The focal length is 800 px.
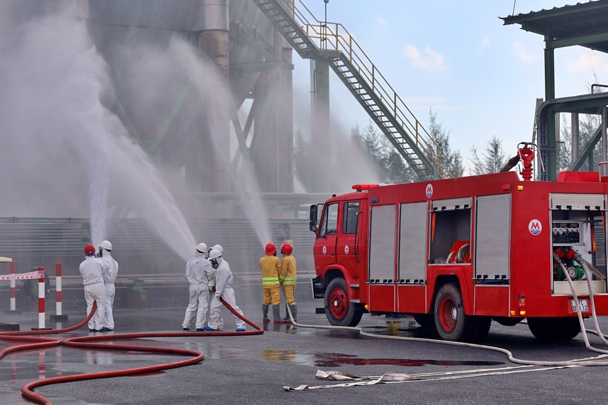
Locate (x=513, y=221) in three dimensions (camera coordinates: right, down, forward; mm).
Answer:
(2949, 274, 11234)

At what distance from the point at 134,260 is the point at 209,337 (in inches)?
444

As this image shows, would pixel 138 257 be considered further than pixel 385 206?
Yes

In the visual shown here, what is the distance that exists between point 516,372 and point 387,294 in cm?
491

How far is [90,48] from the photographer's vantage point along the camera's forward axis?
27.1 meters

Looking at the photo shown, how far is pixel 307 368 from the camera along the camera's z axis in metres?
9.50

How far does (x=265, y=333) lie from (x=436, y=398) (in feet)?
24.4

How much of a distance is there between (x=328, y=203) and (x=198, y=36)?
16.1 m

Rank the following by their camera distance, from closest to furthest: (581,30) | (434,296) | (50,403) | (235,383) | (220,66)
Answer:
1. (50,403)
2. (235,383)
3. (434,296)
4. (581,30)
5. (220,66)

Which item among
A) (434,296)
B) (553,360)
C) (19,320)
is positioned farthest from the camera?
(19,320)

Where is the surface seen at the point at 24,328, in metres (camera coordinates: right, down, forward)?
(-5.44, 2.45, 15.53)

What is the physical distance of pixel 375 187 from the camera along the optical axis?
576 inches

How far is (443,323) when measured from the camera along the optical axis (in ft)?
41.2

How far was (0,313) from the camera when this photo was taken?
62.6 ft

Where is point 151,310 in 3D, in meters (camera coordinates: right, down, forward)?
(-3.83, 2.72, 20.08)

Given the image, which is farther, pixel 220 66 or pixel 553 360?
pixel 220 66

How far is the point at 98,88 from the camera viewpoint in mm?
26578

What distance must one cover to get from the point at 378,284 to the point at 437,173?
16.6 m

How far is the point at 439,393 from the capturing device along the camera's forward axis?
7473 mm

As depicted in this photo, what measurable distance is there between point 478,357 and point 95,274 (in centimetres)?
769

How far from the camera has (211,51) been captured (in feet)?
97.9

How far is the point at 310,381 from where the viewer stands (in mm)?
8453

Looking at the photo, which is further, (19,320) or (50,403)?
(19,320)
